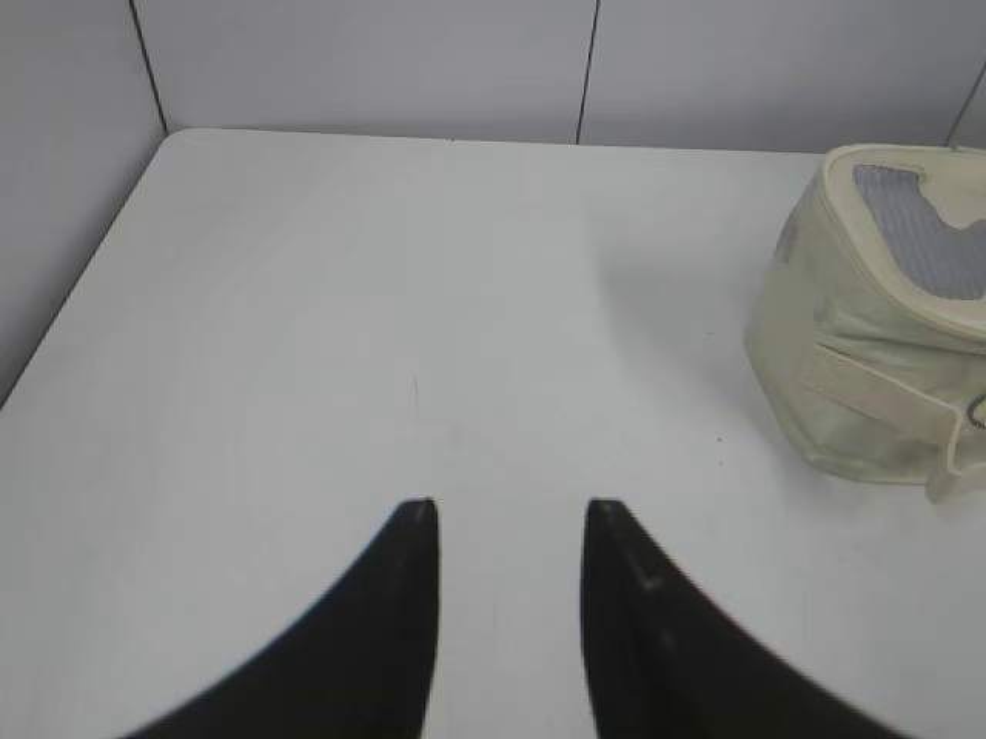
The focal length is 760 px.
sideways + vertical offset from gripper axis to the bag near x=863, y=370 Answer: right: 18.6cm, then down: 7.7cm
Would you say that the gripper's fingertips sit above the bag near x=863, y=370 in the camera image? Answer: nope
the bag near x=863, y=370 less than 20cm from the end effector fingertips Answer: nope
